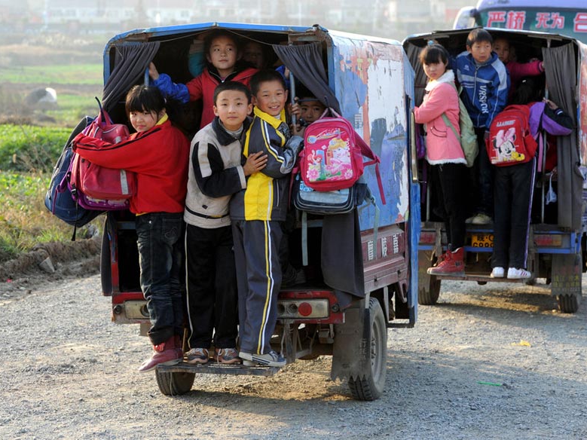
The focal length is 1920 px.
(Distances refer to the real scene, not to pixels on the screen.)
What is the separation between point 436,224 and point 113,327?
3.94 m

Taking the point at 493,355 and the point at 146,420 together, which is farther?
the point at 493,355

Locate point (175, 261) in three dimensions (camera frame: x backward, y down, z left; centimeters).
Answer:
(-1232, 26, 76)

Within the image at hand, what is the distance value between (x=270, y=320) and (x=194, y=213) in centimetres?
90

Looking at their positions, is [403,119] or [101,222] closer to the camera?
[403,119]

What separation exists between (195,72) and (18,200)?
1449 centimetres

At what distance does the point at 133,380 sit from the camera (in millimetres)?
14035

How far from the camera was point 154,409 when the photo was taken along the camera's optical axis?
40.6 ft

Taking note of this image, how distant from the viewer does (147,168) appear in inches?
471

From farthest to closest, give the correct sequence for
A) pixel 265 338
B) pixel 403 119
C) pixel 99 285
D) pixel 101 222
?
pixel 101 222 > pixel 99 285 > pixel 403 119 > pixel 265 338

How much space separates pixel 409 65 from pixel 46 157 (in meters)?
25.2

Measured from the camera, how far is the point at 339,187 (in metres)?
11.3

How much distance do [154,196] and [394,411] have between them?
82.6 inches

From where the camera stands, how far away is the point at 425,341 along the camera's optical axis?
17.2 meters

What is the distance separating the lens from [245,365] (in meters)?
11.8

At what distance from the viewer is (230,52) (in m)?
13.0

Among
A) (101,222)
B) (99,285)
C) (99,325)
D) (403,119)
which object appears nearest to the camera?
(403,119)

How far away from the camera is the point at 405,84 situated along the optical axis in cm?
1454

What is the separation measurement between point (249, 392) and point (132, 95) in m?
2.48

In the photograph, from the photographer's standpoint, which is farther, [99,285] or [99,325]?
[99,285]

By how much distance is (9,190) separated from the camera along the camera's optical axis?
98.7 feet

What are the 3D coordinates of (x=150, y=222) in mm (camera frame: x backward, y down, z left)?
(-12120, 17, 902)

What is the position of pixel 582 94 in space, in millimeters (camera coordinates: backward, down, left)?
(-19100, -1246, -2866)
